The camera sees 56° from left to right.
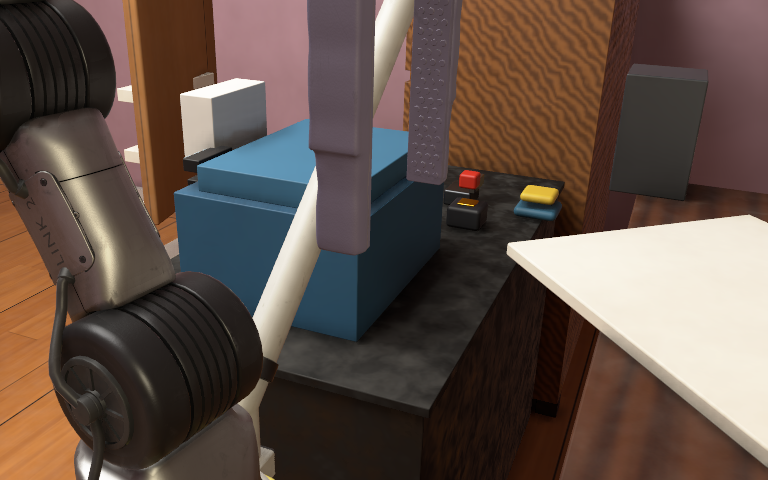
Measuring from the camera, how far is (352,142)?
0.232 m

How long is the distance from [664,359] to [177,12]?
187.0 centimetres

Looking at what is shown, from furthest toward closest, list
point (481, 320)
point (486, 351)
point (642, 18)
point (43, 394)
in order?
point (642, 18) → point (43, 394) → point (486, 351) → point (481, 320)

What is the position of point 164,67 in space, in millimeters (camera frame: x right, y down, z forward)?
(-600, -472, 1968)

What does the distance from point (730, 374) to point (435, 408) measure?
0.560m

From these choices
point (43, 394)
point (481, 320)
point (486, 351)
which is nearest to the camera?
point (481, 320)

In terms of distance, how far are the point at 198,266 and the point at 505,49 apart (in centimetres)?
99.4

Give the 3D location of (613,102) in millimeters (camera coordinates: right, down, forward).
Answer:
(651, -390, 2041)

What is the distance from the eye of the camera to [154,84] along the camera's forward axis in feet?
6.307

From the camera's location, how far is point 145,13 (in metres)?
1.841

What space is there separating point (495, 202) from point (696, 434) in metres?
1.223

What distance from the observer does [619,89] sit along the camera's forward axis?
2.167m

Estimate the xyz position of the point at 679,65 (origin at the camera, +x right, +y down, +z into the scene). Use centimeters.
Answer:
(100.5, -59.3, 244.7)

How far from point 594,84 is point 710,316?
1269 mm

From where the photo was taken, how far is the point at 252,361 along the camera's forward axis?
42.3 cm

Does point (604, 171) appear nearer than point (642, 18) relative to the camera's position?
Yes

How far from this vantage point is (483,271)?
1274mm

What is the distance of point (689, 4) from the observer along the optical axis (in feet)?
7.782

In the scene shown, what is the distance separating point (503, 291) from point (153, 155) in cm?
111.7

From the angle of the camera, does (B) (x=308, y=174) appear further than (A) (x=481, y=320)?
No

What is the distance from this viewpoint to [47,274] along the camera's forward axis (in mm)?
2827

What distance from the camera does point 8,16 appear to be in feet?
1.219
